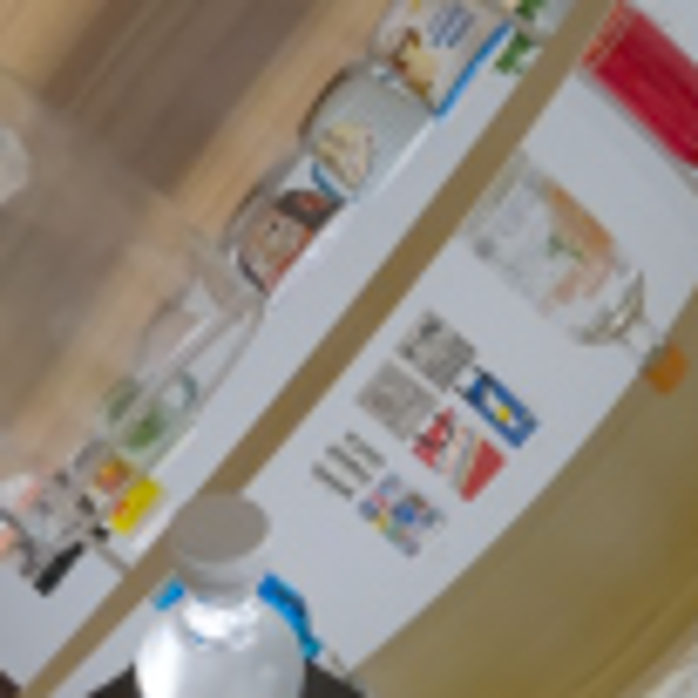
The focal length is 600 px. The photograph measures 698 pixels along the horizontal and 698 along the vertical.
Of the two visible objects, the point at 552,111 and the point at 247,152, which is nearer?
the point at 247,152

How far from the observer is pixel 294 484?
2.08 m

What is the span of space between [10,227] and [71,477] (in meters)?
0.04

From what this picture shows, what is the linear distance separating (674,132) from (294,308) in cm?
185.8

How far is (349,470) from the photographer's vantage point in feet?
6.78

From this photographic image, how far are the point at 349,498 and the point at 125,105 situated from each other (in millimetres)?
1935

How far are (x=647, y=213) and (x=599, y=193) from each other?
20.7 centimetres

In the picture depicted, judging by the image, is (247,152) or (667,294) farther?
(667,294)

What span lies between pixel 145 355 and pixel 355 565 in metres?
2.19

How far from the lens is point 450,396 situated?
2022 mm

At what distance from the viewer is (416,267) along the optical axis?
6.32 inches

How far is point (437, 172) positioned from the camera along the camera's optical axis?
6.353 ft

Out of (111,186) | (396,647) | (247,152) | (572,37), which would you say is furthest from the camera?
(247,152)

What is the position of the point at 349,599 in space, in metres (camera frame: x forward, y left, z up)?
(2.130, -0.034, -0.950)

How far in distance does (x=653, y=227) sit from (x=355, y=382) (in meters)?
1.25

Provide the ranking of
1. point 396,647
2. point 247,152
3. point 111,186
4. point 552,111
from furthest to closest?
point 552,111 → point 247,152 → point 396,647 → point 111,186

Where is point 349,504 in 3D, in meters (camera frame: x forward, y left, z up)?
(2.083, -0.013, -0.555)

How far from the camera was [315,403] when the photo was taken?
0.17m

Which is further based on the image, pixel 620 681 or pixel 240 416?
pixel 240 416

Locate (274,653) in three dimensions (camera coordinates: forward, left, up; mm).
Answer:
(108, 13, -62)

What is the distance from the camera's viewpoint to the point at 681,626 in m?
0.17

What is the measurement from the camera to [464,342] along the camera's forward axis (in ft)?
6.56

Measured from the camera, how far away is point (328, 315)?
79.20 inches
